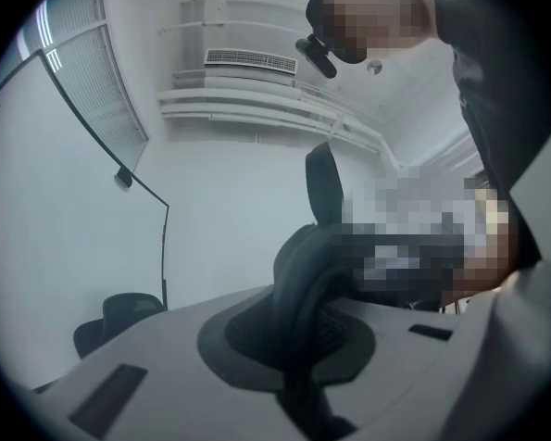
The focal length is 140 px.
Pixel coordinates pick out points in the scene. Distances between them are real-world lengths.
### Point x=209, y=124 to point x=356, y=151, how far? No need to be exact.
2.3 m

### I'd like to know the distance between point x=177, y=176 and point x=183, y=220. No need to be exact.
0.5 m

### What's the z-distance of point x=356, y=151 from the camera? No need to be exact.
2.0 m

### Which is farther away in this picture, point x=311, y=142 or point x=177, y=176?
point x=311, y=142

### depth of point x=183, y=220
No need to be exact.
1.2 m

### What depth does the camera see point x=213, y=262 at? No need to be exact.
1.1 m

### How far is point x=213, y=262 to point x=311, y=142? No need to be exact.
2.0 m

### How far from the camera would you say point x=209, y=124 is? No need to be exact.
1.6 m

